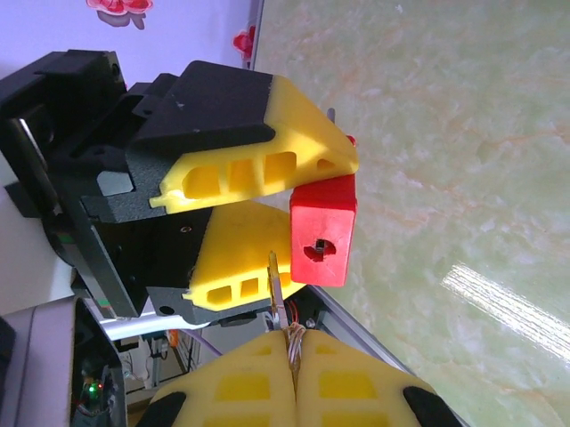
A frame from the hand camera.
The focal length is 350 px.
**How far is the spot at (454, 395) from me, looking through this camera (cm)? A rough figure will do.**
around 33 cm

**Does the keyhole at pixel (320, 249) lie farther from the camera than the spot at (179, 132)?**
yep

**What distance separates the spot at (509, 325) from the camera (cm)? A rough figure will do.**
around 29 cm

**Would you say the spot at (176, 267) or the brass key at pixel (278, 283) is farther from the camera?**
the spot at (176, 267)

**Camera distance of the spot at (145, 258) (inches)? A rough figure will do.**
around 5 in

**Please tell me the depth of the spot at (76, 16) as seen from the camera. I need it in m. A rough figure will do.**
around 0.54 m

